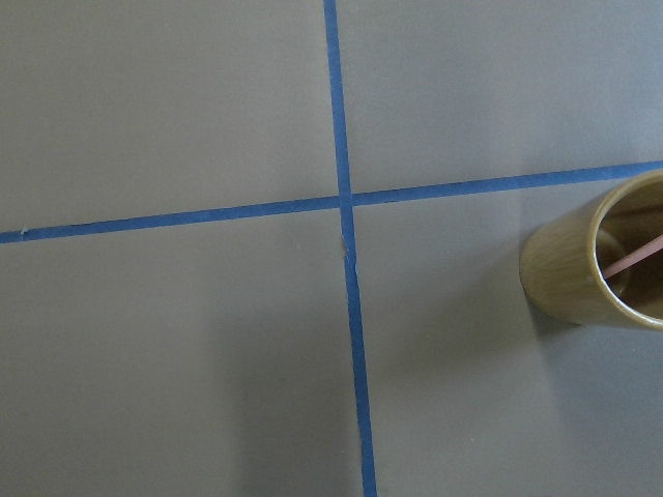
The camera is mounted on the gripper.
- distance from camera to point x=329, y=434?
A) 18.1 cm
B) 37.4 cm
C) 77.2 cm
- B
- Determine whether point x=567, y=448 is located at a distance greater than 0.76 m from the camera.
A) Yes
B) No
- B
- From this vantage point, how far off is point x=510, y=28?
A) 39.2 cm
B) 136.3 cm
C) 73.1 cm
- A
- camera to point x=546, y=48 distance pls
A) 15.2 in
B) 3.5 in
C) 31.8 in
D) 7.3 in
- A
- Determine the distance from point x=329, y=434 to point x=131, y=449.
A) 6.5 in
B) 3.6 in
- A
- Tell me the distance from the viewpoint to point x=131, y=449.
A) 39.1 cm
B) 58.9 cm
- A
